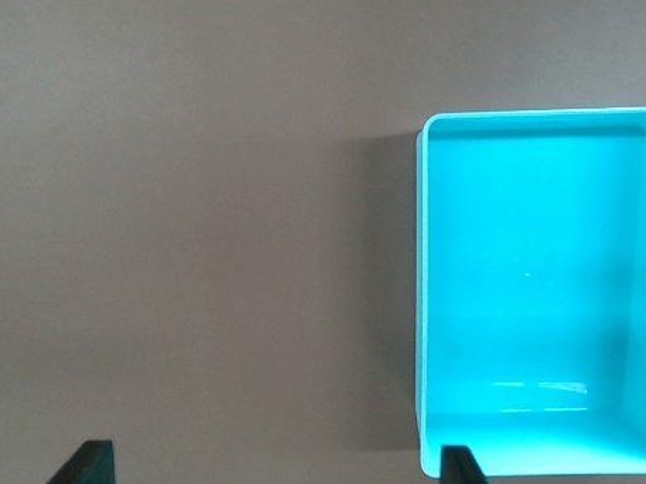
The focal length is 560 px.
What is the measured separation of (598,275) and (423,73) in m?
0.274

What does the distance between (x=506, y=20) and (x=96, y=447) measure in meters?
0.520

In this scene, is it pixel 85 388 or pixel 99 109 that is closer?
pixel 99 109

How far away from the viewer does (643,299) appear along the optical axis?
559 mm

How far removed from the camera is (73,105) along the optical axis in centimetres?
54.5

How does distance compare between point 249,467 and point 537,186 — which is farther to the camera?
point 249,467

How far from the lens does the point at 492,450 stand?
0.532 m

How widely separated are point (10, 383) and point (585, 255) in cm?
62.8

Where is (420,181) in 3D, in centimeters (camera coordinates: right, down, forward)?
(8.6, -5.4, 49.5)

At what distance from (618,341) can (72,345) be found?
0.582 meters

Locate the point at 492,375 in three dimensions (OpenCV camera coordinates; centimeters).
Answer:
(18.1, 14.4, 59.2)

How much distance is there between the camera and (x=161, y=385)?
596 mm

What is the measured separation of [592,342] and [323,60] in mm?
403

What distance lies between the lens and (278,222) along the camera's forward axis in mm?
563

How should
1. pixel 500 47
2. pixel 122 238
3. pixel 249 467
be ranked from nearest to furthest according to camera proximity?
pixel 500 47
pixel 122 238
pixel 249 467

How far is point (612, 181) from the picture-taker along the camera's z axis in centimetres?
55.3

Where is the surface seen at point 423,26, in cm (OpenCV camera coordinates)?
(9.5, -20.4, 52.8)

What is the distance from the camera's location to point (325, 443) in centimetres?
60.6

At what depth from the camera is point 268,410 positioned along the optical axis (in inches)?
23.60

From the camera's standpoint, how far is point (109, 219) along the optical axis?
1.852ft

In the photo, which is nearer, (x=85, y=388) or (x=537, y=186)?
(x=537, y=186)

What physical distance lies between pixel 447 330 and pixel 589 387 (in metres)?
0.169

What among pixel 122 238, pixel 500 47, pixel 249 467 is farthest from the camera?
pixel 249 467
